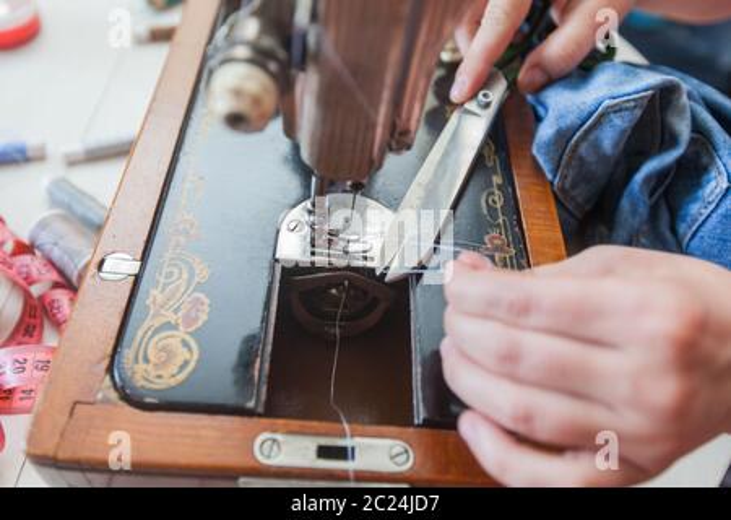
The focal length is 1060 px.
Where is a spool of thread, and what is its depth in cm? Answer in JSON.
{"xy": [64, 244], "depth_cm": 51.8}
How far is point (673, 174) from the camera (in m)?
0.492
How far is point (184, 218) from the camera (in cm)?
44.8
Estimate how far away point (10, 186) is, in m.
0.560
